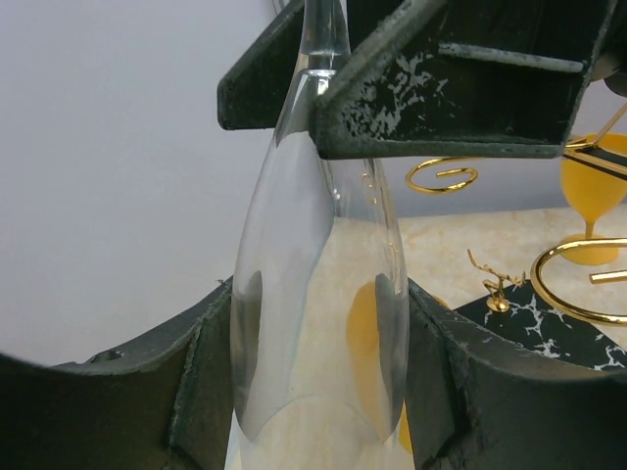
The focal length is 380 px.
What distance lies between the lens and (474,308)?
512mm

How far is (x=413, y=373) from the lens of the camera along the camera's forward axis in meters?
0.111

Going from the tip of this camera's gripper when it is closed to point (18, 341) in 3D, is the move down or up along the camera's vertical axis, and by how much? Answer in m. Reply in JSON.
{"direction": "down", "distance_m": 0.061}

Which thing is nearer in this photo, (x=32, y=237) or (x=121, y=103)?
(x=32, y=237)

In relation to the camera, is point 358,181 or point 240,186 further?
point 240,186

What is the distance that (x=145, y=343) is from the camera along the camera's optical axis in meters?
0.084

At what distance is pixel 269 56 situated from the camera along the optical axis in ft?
0.358

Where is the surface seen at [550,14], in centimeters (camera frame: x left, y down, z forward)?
(-6.3, -6.0, 10.3)

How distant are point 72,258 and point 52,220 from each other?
36 millimetres

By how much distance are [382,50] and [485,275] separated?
0.567 meters

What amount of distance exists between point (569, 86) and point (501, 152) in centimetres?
2.3

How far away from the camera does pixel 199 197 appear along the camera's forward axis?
1.560ft

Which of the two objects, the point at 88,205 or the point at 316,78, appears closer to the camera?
the point at 316,78

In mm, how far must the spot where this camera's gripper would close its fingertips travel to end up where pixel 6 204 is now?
276

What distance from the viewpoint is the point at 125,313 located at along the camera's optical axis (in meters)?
0.374

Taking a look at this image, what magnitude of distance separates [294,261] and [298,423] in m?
0.040

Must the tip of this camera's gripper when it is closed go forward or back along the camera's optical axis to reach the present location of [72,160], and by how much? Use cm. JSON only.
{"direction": "forward", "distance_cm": 18.3}

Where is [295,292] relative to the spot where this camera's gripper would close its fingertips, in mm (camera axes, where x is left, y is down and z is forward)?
(6, -6, -61)

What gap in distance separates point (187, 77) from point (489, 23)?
0.444m

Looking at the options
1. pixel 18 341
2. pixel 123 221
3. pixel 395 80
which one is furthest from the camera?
pixel 123 221

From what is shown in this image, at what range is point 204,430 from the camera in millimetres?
93

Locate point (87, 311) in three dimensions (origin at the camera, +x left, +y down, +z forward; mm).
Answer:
(206, 68, 339)

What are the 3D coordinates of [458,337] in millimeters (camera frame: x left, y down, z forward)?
(-32, 23, 87)

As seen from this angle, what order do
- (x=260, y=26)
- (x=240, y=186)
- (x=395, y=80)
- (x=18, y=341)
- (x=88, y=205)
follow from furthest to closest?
(x=260, y=26) > (x=240, y=186) > (x=88, y=205) > (x=18, y=341) > (x=395, y=80)

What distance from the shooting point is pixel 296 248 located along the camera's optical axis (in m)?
0.088

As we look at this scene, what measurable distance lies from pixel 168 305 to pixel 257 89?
36.7cm

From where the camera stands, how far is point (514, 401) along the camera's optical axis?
5.4 cm
